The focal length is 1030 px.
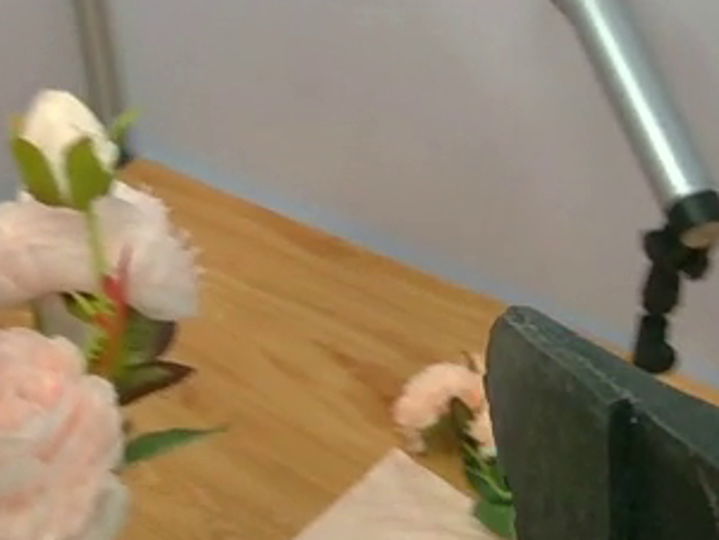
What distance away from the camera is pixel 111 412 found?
0.934 feet

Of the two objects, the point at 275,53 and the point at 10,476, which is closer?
the point at 10,476

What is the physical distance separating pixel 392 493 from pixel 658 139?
1.027 feet

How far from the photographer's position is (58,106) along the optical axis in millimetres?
272

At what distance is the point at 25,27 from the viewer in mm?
976

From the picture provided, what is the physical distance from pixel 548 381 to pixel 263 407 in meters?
0.705

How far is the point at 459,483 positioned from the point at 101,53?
0.590m

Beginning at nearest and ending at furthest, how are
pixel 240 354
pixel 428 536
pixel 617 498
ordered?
pixel 617 498 < pixel 428 536 < pixel 240 354

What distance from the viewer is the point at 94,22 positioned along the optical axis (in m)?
1.030

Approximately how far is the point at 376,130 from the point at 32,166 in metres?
0.653

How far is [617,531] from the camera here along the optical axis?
0.104 meters

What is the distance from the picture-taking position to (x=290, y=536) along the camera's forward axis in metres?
0.722

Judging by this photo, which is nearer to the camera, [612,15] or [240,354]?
[612,15]

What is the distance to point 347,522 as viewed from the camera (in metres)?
0.732

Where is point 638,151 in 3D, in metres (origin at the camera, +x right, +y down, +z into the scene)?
(0.158, -0.069, 0.612)

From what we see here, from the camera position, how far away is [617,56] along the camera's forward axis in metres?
0.630

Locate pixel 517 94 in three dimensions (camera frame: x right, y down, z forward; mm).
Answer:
(118, -136, 801)

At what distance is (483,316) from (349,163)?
7.20 inches

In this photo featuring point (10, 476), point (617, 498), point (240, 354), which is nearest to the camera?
point (617, 498)

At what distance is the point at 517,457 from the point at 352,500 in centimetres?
62.6

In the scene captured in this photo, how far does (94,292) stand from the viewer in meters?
0.291

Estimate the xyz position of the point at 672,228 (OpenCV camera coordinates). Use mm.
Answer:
(169, -24, 592)
